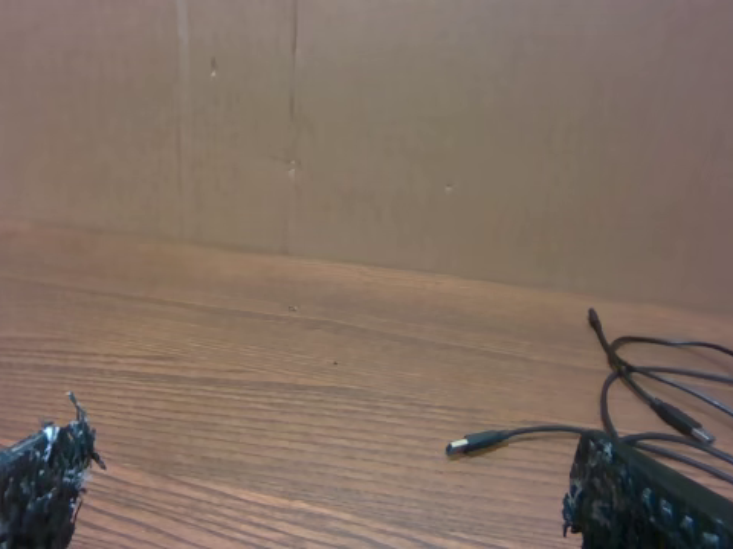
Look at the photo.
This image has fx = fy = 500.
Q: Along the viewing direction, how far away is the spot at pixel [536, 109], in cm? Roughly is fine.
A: 55
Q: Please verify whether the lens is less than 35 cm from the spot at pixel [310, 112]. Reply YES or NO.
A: NO
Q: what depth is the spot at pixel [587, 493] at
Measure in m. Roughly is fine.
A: 0.09
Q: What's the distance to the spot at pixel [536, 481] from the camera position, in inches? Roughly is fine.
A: 13
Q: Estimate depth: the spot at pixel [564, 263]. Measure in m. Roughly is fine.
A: 0.61
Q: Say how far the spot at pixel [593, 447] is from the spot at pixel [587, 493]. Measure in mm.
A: 9
